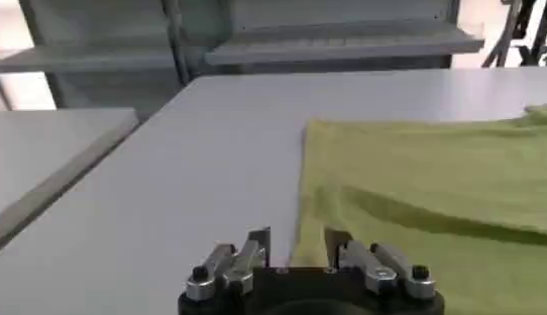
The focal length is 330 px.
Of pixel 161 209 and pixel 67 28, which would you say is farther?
pixel 67 28

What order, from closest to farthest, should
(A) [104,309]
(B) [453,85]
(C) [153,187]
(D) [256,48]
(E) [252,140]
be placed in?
(A) [104,309] → (C) [153,187] → (E) [252,140] → (B) [453,85] → (D) [256,48]

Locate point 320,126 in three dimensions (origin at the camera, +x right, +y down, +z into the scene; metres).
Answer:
(0.061, -0.040, 0.432)

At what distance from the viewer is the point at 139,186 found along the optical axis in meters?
0.368

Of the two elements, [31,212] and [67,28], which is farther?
[67,28]

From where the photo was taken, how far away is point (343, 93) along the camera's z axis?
0.556 m

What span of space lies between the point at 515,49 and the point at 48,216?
152.7 centimetres

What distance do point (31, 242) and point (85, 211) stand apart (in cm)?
5.0

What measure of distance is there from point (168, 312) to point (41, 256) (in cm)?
14.0

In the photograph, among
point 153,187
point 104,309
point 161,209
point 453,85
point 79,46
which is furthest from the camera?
point 79,46

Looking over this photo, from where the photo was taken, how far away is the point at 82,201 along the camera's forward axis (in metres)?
0.353

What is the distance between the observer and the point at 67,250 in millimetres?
290

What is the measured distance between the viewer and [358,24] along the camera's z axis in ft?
4.430

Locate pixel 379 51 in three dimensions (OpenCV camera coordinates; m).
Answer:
(0.347, -0.343, 1.072)

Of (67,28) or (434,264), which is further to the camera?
(67,28)

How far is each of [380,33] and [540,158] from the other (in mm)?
968

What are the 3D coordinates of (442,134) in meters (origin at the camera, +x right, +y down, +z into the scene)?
(0.210, -0.028, 0.407)

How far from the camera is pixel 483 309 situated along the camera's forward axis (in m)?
0.202

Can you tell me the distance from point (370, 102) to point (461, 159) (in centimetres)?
18.6

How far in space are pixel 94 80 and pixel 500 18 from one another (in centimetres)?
183.4

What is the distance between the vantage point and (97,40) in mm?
1551

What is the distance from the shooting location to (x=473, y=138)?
1.285ft

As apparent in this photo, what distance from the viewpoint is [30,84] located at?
2.008 m
